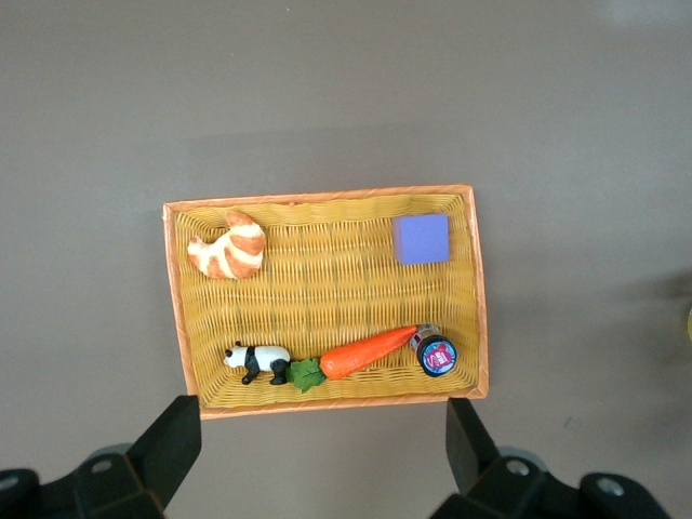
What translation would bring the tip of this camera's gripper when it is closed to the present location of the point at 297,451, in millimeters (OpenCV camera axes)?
(-66, 217, 457)

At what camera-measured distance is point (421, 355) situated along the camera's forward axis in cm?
52.6

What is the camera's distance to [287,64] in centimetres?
57.7

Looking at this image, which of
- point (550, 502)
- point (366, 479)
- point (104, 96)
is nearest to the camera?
point (550, 502)

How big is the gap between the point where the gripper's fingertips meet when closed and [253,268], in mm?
412

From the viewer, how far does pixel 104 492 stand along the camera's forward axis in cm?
9.3

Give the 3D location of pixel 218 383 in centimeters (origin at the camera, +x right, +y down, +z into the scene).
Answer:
(-18.0, 16.5, 57.8)

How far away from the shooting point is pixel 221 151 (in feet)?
1.913

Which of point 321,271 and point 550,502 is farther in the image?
point 321,271

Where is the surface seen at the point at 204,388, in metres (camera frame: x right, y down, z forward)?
(-0.194, 0.167, 0.560)

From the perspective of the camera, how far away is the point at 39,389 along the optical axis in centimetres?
59.8

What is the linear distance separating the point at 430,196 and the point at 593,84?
0.300 meters

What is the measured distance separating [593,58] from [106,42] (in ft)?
2.227

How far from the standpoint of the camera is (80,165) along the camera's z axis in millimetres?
576

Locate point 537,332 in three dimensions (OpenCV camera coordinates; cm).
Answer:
(28.1, 10.2, 62.2)

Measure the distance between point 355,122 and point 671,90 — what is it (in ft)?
1.511

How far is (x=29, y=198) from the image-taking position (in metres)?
0.577

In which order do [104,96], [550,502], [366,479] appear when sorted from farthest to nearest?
[366,479] > [104,96] > [550,502]

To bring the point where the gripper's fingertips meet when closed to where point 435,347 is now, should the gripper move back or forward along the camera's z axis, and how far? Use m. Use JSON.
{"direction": "forward", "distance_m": 0.360}

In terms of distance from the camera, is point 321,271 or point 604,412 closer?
point 321,271

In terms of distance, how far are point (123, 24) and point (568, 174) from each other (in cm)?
65.5

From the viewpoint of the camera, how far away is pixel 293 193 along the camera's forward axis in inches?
23.29

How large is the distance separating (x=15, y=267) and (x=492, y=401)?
0.714 m

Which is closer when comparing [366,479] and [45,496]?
[45,496]

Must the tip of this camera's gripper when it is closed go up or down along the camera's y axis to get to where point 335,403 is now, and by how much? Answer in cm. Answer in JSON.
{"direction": "down", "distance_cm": 12.1}

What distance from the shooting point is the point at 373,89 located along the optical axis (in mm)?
584

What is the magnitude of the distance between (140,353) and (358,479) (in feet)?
1.223
